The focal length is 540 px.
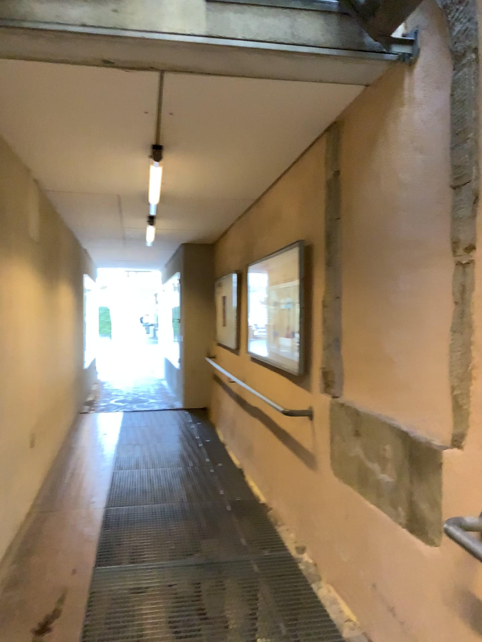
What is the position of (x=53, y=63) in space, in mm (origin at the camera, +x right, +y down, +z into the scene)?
(-785, -1065, 2229)

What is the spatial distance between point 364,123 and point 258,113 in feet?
1.81

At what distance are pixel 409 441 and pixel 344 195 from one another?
4.76 ft

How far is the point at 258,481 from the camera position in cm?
448

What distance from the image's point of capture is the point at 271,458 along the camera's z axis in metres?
4.22

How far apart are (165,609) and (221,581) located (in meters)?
0.38

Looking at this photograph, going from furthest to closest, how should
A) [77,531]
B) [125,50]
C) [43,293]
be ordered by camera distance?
[43,293]
[77,531]
[125,50]

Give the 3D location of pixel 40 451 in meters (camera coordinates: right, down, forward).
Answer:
(-1.61, 1.06, 4.28)

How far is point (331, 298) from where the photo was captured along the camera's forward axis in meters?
3.16

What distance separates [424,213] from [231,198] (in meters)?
2.98

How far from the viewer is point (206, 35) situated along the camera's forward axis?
2170 millimetres

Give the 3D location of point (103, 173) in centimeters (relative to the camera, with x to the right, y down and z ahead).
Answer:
(-104, -109, 400)

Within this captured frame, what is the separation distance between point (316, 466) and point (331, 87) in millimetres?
2128

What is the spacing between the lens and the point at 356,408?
2.79m

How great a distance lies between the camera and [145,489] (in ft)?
14.8

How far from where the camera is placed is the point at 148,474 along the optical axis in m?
4.91

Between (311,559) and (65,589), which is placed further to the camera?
(311,559)

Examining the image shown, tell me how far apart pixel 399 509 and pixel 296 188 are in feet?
7.73

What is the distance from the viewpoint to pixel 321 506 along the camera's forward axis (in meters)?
3.16

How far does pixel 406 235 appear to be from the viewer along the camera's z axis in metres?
2.27

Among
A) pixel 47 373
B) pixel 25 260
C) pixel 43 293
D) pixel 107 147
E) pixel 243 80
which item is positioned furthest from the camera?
pixel 47 373

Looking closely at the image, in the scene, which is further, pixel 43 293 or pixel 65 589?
pixel 43 293

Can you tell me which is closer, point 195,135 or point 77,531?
point 195,135
